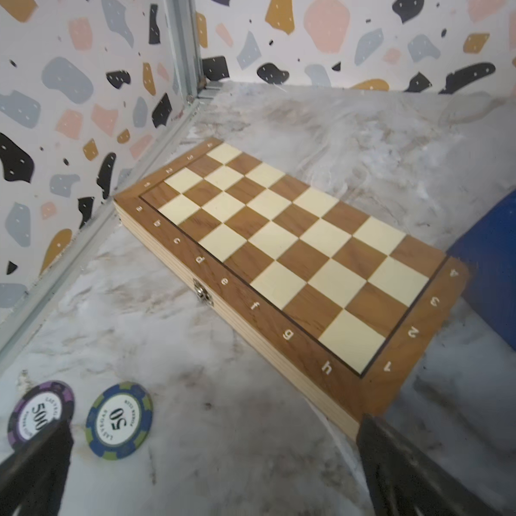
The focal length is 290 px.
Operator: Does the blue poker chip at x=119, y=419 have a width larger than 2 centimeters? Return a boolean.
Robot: True
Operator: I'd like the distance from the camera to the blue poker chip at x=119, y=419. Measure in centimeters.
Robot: 17.3 centimeters.
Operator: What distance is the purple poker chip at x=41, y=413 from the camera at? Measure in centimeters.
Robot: 18.1 centimeters.
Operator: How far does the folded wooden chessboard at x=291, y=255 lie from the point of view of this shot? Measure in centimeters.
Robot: 19.4 centimeters.
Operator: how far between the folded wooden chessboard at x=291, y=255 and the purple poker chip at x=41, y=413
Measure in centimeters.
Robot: 18.5 centimeters.
